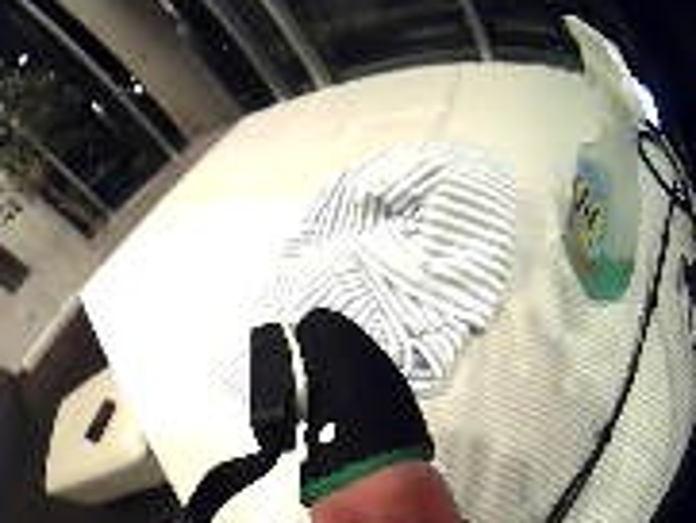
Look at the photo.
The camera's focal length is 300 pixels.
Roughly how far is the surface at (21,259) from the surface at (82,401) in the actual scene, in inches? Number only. 80.8
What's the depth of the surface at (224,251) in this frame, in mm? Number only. 467
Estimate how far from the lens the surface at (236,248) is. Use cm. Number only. 45.7
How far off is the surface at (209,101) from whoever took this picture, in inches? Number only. 86.9
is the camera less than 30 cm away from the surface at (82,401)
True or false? False.
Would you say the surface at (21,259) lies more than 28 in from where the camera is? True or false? True.
